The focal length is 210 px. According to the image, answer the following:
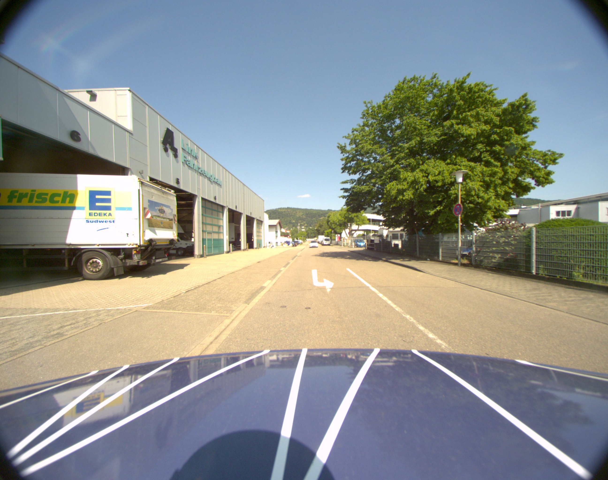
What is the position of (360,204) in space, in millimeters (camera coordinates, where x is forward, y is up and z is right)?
(17330, 3052, 4524)

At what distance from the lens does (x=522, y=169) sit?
40.8 ft

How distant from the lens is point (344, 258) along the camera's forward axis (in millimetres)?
18380

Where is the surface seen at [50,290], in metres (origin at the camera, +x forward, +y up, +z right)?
(6.58, -1.47, -7.85)

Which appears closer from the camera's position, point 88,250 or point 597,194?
point 88,250

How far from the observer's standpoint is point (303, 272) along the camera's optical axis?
10731mm

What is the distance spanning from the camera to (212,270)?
10915 mm

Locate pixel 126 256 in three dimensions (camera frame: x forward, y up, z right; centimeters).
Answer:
(783, -53, -657)

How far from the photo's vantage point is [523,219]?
54806 mm

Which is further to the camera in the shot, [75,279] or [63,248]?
[75,279]

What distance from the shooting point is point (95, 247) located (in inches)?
282

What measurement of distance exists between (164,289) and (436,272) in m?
11.0

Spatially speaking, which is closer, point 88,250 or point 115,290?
point 115,290

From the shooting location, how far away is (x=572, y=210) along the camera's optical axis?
4710cm

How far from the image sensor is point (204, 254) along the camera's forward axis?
16139 millimetres

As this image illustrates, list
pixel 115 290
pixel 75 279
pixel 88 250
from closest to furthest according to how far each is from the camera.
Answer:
pixel 115 290
pixel 88 250
pixel 75 279

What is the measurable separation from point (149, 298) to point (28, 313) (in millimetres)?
2164

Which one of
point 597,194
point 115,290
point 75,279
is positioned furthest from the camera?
point 597,194

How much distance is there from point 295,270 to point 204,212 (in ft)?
34.5

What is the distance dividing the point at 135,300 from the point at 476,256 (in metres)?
12.6

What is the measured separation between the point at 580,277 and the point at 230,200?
23331 mm

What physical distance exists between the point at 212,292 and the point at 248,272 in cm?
405

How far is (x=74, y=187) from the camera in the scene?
707cm
